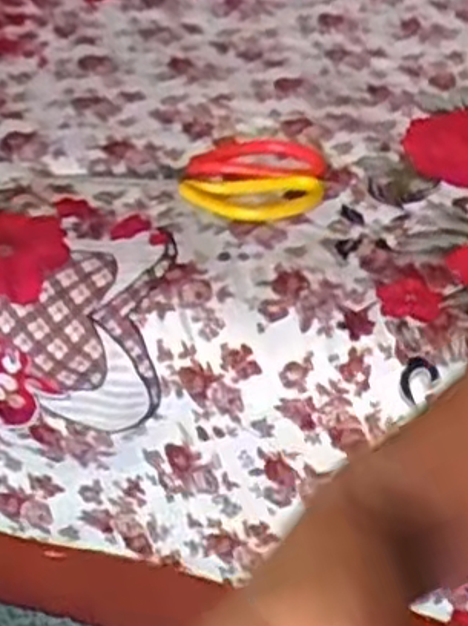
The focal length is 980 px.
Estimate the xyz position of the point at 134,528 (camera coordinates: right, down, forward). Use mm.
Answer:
(-75, 161, 727)

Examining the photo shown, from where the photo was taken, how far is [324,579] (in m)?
0.245

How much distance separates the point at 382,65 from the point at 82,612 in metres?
0.547

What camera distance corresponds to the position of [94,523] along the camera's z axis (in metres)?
0.736

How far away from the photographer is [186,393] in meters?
0.624

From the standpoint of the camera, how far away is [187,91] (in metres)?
0.861

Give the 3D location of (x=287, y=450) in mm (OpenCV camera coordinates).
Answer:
(34, 87, 613)

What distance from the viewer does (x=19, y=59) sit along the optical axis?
3.030ft

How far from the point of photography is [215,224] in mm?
693

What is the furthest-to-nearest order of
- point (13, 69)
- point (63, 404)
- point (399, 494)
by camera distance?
point (13, 69) > point (63, 404) > point (399, 494)

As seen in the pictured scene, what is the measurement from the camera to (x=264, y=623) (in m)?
0.242

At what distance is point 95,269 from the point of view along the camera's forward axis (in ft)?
2.117

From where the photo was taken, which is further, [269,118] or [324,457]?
[269,118]

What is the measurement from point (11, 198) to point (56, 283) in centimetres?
10.7

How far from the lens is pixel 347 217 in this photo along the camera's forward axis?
694mm

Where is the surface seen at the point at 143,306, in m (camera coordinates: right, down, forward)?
(-0.056, -0.003, 0.626)

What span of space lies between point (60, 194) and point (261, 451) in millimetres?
242

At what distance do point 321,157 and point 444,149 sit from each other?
0.095 m

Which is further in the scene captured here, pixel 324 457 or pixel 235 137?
pixel 235 137

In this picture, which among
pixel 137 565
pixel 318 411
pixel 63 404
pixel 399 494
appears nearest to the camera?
pixel 399 494

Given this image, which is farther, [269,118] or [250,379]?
[269,118]

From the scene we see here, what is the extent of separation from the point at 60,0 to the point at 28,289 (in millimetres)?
441

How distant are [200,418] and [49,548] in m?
0.222
